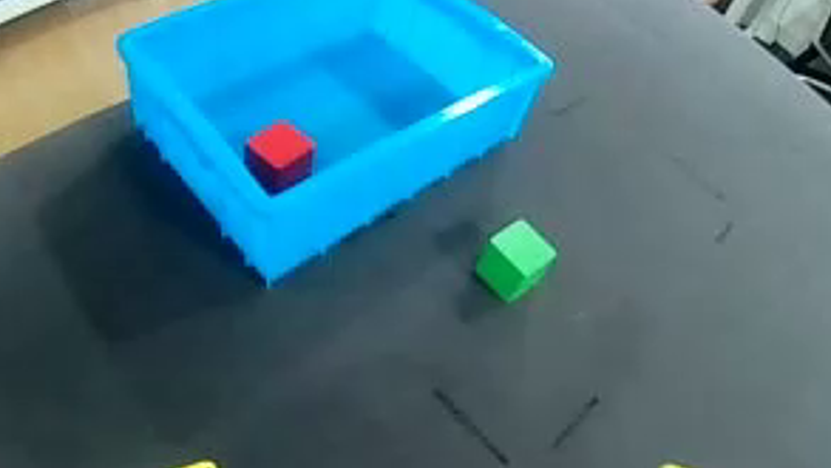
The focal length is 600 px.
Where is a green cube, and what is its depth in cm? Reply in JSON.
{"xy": [517, 256], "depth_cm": 32.4}
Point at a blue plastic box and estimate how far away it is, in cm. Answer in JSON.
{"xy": [404, 80], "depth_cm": 43.2}
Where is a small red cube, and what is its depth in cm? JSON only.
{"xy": [279, 157], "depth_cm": 32.0}
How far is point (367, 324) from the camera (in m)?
0.311
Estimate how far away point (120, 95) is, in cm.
131.6
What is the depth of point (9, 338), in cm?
25.3
